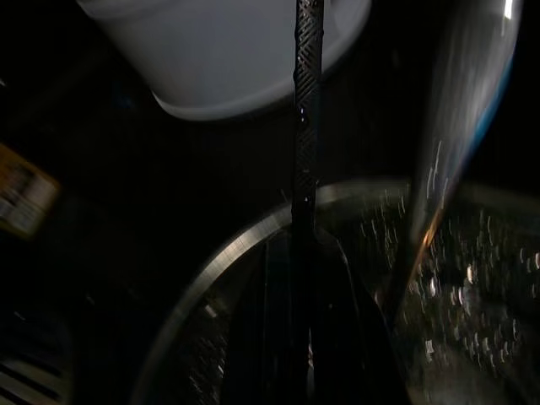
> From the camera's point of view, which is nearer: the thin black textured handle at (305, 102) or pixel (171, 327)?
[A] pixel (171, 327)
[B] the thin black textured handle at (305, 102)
[B] the thin black textured handle at (305, 102)
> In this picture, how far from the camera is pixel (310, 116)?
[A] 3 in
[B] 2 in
[A] 3 in
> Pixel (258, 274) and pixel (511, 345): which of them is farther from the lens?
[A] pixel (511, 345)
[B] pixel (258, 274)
[A] pixel (511, 345)
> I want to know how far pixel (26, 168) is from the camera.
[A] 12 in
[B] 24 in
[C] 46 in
[A] 12 in
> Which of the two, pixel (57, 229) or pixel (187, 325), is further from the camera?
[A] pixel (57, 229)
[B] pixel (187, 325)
[A] pixel (57, 229)
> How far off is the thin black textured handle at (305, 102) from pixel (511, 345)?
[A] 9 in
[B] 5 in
[B] 5 in
